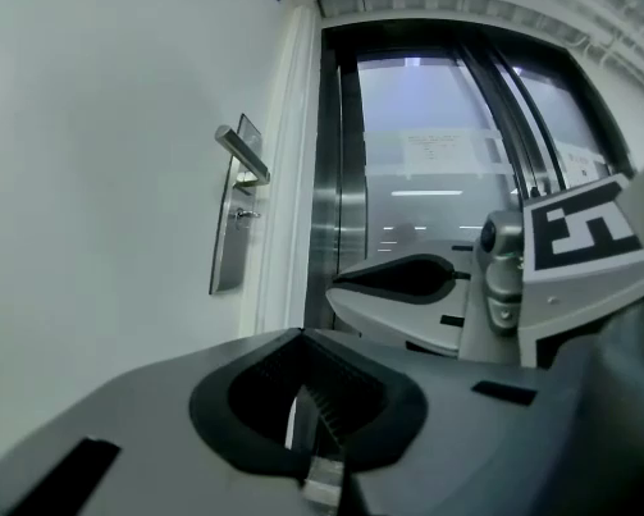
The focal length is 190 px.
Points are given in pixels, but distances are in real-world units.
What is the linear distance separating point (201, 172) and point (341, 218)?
592 millimetres

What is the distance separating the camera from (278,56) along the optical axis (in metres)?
0.37

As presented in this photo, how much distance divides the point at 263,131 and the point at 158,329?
0.42 m

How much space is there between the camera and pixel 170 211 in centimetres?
18.9

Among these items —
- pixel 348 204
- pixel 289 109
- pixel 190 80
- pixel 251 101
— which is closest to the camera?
pixel 190 80

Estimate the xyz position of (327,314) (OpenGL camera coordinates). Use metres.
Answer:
(0.018, -0.183, -0.624)

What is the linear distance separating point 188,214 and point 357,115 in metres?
0.91

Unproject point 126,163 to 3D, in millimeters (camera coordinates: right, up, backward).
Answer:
(-196, 90, -122)

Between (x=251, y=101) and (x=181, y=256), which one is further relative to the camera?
(x=251, y=101)

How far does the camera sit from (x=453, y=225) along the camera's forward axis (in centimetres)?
66.3

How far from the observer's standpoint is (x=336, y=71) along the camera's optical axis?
0.73 m

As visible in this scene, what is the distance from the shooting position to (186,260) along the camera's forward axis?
220mm

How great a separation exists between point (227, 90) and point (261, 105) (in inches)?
4.86

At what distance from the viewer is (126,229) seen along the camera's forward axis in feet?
0.45

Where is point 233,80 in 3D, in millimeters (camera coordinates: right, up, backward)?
(-155, 322, -241)

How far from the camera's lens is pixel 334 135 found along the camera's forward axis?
67.1cm

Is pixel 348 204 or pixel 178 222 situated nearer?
pixel 178 222

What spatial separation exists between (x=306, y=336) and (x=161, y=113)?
27.9 cm

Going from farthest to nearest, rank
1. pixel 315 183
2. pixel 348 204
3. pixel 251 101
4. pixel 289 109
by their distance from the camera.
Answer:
1. pixel 348 204
2. pixel 315 183
3. pixel 289 109
4. pixel 251 101

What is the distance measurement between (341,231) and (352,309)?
64.6 centimetres

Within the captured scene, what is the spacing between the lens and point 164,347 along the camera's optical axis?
188mm

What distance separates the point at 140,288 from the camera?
0.16 metres

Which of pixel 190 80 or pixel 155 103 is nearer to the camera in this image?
pixel 155 103
